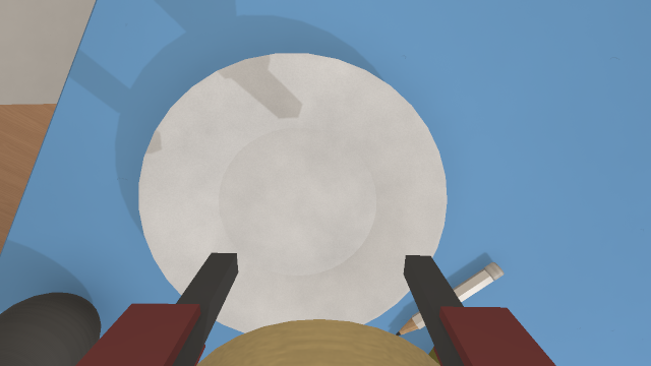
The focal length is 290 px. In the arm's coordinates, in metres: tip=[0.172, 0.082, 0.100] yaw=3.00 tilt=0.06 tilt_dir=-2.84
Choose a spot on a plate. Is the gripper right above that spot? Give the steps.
Plate: pixel (294, 189)
Where the gripper would land: (316, 208)
Gap right in the picture: about -0.015 m
Gap up in the picture: about 0.014 m
Picture right, in the arm's axes = (cos(yaw), sin(yaw)) = (cos(3.00), sin(3.00)) = (-0.990, 0.141)
Picture up, in the arm's axes = (-sin(yaw), cos(yaw)) = (-0.141, -0.990)
Move = gap right * picture right + gap up * picture up = -0.015 * (-0.990, 0.141) + 0.014 * (-0.141, -0.990) = (0.013, -0.016) m
New position = tip + move = (0.172, 0.082) + (0.013, -0.016) = (0.185, 0.066) m
Length of the move = sqrt(0.013^2 + (-0.016)^2) = 0.021 m
Lined up (within 0.02 m)? 0.021 >= 0.02, so no
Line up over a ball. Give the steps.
Ball: pixel (48, 330)
Where the gripper would land: (316, 208)
Gap right in the picture: about -0.154 m
Gap up in the picture: about -0.058 m
Picture right, in the arm's axes = (cos(yaw), sin(yaw)) = (cos(3.00), sin(3.00)) = (-0.990, 0.141)
Picture up, in the arm's axes = (-sin(yaw), cos(yaw)) = (-0.141, -0.990)
Move = gap right * picture right + gap up * picture up = -0.154 * (-0.990, 0.141) + (-0.058) * (-0.141, -0.990) = (0.161, 0.036) m
New position = tip + move = (0.172, 0.082) + (0.161, 0.036) = (0.333, 0.118) m
Length of the move = sqrt(0.161^2 + 0.036^2) = 0.165 m
Lined up before the move (within 0.02 m)? 0.165 >= 0.02, so no
